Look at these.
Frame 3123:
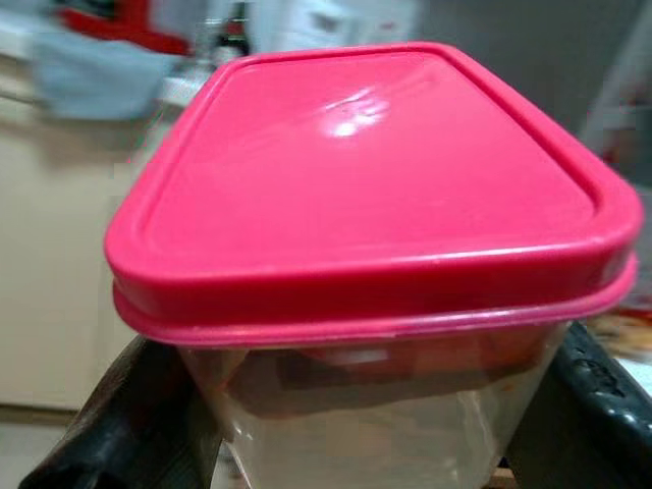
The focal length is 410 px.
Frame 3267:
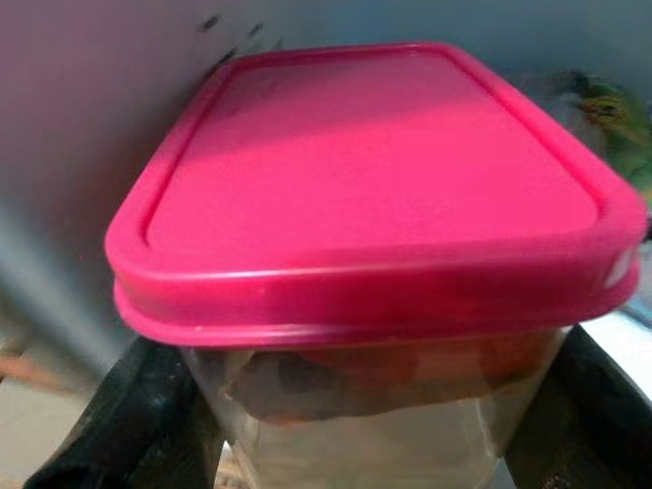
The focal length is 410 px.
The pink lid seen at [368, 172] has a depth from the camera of 6.2cm.
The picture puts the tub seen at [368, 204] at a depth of 5.6cm.
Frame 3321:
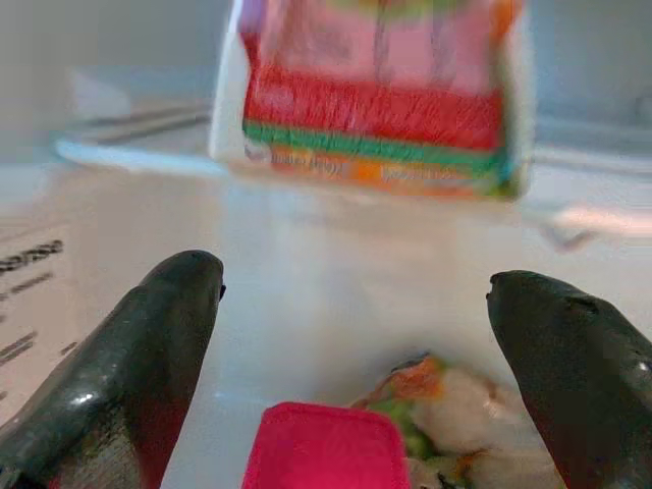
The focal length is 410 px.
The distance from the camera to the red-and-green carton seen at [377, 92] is 8.3cm.
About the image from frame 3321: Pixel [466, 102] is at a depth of 8.3cm.
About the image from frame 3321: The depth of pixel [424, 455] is 21.8cm.
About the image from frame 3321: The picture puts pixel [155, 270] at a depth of 8.2cm.
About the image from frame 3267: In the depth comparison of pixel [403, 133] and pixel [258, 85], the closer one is pixel [403, 133].
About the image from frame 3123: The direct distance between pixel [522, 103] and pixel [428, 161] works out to 2.2cm.
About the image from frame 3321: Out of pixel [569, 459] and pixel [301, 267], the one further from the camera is pixel [301, 267].
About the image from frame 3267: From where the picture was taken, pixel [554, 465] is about 6.3cm away.
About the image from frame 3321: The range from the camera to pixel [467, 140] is 8.4cm.
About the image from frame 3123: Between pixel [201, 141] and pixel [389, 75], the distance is 4.1cm.
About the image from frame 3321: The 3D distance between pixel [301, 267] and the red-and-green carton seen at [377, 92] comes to 16.0cm.
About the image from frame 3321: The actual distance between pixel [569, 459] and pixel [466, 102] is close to 6.8cm.
